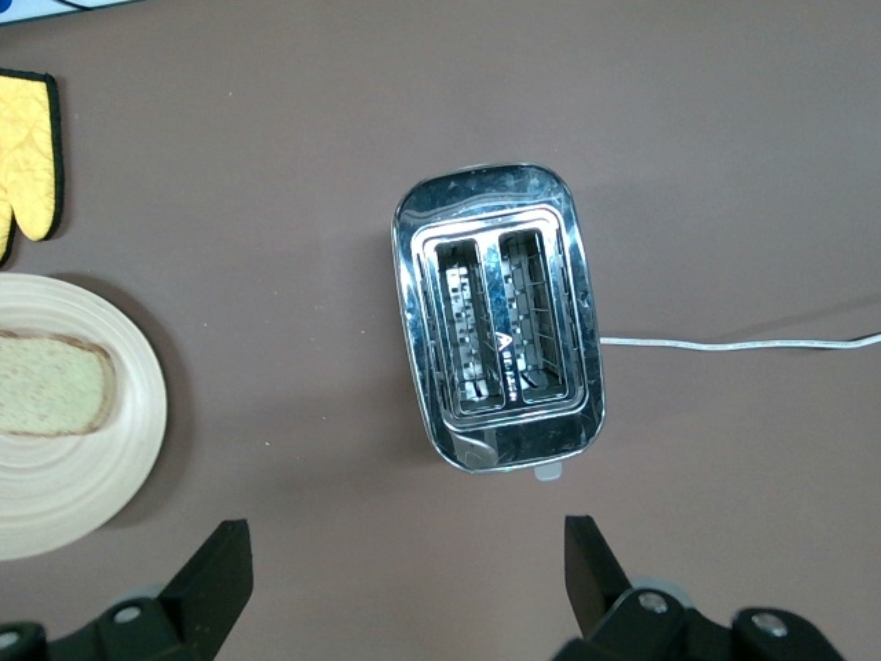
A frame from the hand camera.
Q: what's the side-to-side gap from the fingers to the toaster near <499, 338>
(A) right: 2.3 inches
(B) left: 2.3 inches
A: A
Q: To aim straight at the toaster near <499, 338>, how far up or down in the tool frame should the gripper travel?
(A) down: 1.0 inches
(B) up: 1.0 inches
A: B
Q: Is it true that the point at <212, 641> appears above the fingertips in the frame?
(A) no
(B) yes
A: A
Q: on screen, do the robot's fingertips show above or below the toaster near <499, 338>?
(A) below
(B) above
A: A
